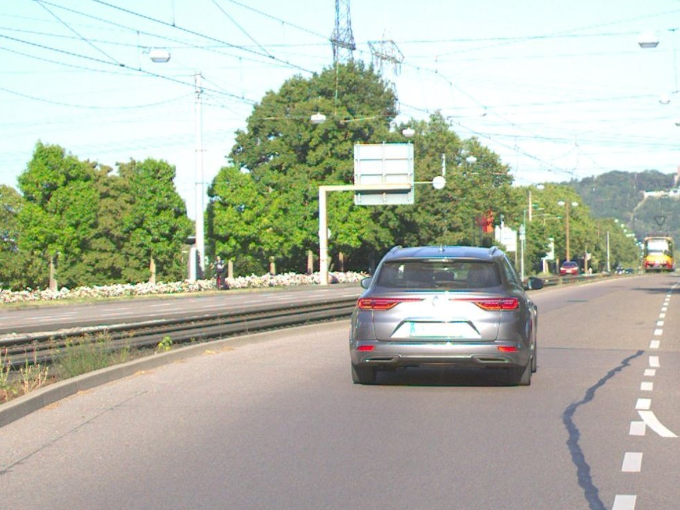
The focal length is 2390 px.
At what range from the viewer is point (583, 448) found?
17343 millimetres

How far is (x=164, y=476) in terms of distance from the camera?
1516cm

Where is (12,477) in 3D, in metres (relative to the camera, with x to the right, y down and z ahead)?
(-2.03, 1.37, 14.94)

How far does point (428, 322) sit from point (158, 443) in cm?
617

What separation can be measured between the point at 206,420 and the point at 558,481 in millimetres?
5326

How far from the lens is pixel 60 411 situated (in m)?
20.3

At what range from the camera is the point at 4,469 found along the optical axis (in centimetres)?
1557

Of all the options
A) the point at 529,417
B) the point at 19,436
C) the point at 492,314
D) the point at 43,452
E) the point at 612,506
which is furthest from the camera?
the point at 492,314

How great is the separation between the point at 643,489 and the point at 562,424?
16.4 feet

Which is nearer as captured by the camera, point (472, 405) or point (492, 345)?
point (472, 405)

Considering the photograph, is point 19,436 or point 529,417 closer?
point 19,436

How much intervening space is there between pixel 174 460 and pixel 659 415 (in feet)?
19.8

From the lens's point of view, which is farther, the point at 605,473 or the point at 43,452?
the point at 43,452

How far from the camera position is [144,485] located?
14587mm

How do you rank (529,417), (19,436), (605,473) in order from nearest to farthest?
(605,473)
(19,436)
(529,417)

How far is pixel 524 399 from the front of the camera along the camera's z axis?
22.3 meters

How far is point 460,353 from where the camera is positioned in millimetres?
23121

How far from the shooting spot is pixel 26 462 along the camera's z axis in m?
15.9

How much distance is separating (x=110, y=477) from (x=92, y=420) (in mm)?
4743

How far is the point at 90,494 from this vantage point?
1397 centimetres

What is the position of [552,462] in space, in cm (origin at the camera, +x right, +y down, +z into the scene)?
(145, 141, 1634)

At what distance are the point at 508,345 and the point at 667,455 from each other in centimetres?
643

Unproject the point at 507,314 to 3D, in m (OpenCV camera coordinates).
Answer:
(1.63, 0.58, 23.20)
